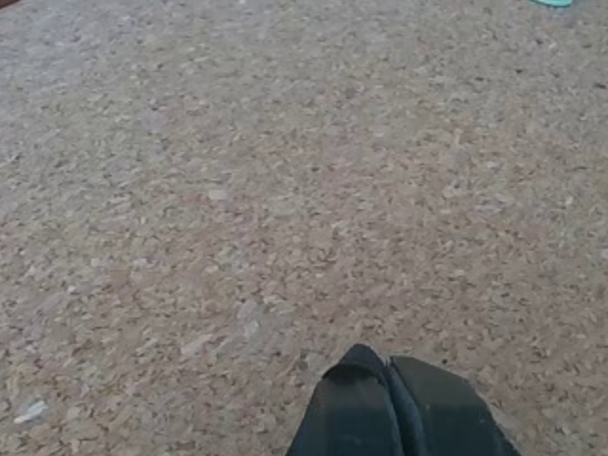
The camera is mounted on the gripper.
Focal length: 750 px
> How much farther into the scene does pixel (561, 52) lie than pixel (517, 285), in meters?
0.058m
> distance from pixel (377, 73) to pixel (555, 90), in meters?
0.041m
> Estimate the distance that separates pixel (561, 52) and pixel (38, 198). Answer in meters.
0.126m
